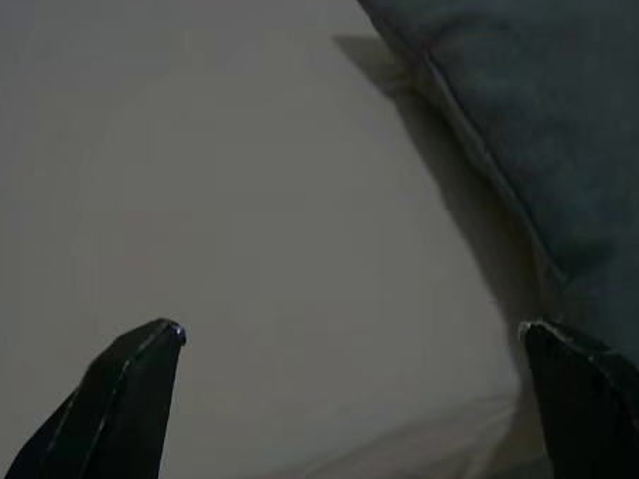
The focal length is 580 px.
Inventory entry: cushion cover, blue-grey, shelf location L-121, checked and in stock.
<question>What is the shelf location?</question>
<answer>L-121</answer>
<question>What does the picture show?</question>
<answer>Two dark gripper fingers over a pale surface, with part of a blue-grey cushion at the upper right.</answer>
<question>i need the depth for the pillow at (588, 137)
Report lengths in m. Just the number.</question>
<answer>0.335</answer>
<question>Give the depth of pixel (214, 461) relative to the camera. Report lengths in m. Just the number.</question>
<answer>0.278</answer>
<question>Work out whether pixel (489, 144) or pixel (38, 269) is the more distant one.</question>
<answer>pixel (489, 144)</answer>
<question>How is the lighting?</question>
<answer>The scene is dim and underexposed.</answer>
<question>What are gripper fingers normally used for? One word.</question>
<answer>Grasping</answer>
